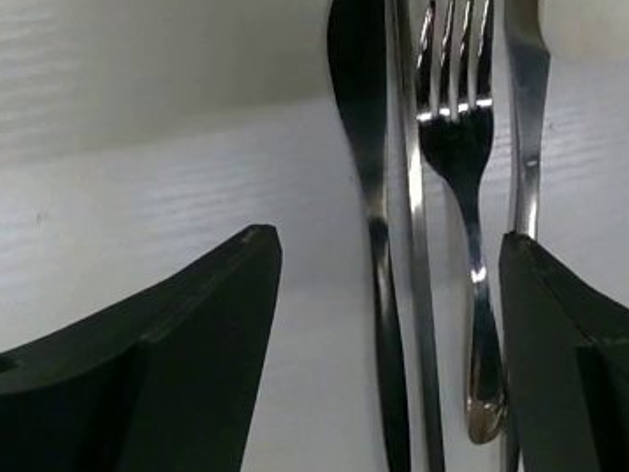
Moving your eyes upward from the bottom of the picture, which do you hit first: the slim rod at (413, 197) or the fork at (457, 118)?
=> the slim rod
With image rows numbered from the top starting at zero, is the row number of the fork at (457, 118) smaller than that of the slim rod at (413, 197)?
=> yes
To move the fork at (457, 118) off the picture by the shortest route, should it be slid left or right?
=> right
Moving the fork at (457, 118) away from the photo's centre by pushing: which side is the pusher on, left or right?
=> left
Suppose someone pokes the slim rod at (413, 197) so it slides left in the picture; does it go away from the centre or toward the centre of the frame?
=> toward the centre
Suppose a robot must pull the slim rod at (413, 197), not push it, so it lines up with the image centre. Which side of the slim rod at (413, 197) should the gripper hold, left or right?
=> left
